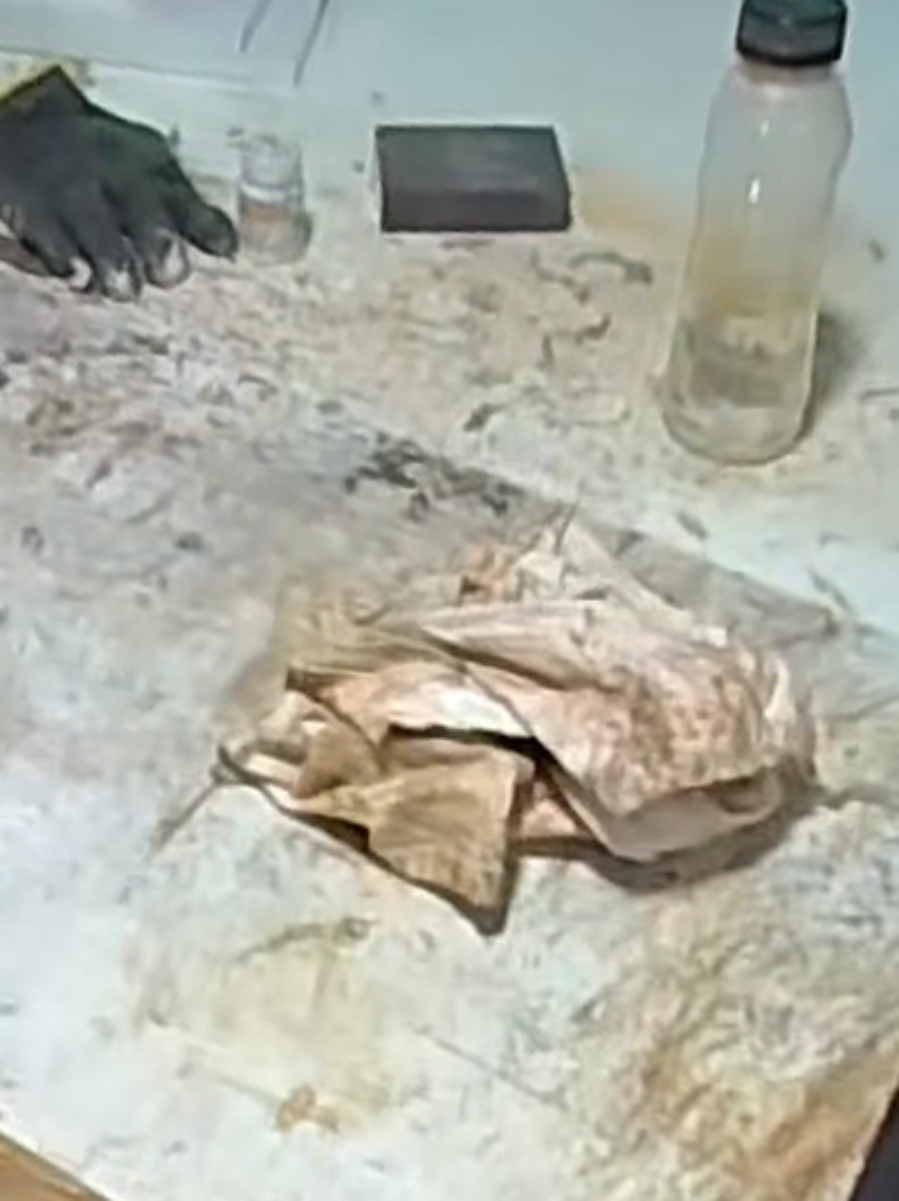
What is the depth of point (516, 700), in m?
0.55
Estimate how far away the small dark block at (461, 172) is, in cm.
89.6
